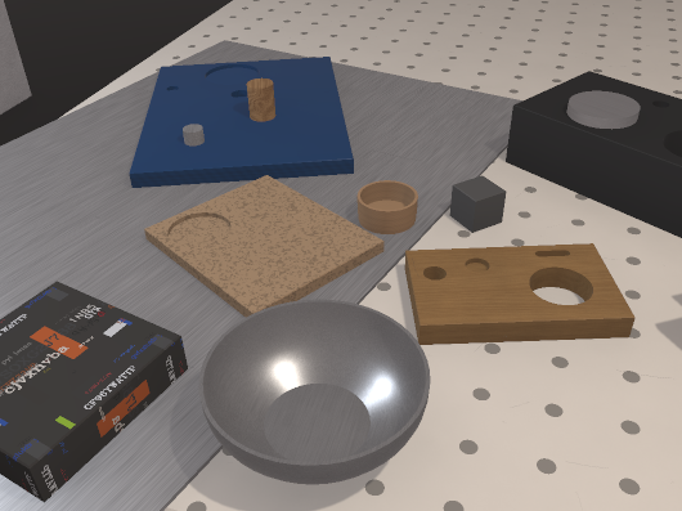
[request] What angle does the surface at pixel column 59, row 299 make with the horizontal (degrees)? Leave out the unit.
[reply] 0
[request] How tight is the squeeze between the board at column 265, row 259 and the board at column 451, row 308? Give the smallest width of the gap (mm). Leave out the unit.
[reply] 20
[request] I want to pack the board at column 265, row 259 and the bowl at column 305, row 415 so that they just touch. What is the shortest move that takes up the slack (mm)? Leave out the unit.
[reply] 36
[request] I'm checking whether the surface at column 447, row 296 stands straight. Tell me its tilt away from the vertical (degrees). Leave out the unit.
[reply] 90
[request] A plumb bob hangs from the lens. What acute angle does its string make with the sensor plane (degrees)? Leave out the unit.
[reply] 35
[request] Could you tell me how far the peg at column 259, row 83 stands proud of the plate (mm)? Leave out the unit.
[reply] 28
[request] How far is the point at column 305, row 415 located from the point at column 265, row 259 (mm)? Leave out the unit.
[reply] 123
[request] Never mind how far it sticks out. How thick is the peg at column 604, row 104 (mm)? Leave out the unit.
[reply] 47
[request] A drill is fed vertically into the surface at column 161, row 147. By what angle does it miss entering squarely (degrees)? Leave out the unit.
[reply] 0
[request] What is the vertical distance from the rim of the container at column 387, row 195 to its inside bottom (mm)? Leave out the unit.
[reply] 14
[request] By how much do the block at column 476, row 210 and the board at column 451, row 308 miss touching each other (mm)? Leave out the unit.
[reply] 36
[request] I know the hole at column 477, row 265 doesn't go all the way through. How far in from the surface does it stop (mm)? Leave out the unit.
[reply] 3
